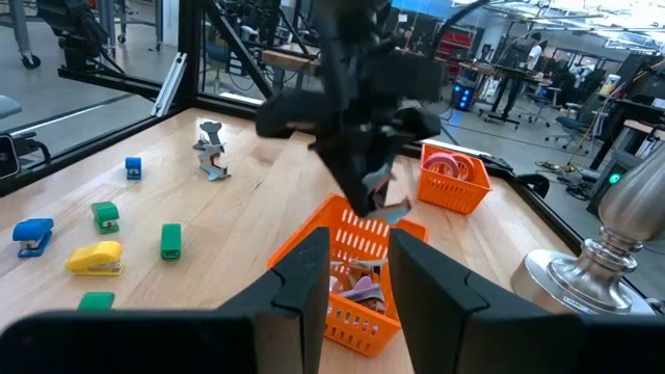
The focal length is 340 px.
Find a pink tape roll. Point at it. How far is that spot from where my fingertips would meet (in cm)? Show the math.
Where the fingertips would meet: at (363, 243), depth: about 10.9 cm
Pink tape roll: at (440, 162), depth: about 58.4 cm
Forward = object depth - fingertip depth = 58.4 - 10.9 = 47.5 cm
Right of the fingertips: about 18.0 cm
Down from the fingertips: about -6.0 cm
Total distance = sqrt(forward^2 + right^2 + down^2) = sqrt(47.5^2 + 18.0^2 + (-6.0)^2) = 51.1 cm
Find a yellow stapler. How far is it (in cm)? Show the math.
Pixel: (94, 260)
Opposite edges: (70, 258), (120, 258)
Size in pixels = 120 - 70 = 50 px
Real size: about 3.8 cm
Depth = focal length * real size / size in pixels = 340 * 3.8 / 50 = 25.8 cm
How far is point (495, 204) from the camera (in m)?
0.607
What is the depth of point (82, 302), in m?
0.229
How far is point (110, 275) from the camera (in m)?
0.281
